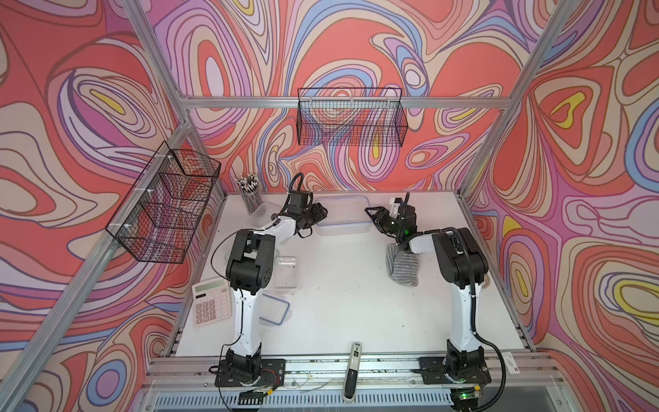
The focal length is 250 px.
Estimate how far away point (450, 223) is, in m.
1.116
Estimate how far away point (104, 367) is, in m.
0.610
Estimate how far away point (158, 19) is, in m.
0.733
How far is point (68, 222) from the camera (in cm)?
53.5
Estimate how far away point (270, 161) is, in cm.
113.5
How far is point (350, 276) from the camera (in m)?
0.941
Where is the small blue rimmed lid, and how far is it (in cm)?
(272, 310), 87.2 cm
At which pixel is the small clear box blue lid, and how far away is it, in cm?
(285, 278), 94.9 cm
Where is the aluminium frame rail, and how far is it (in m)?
(186, 102), 0.894 m
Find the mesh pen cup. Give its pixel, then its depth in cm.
(249, 184), 100.7 cm
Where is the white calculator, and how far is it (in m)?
(210, 300), 0.863 m
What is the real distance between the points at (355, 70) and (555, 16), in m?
0.583
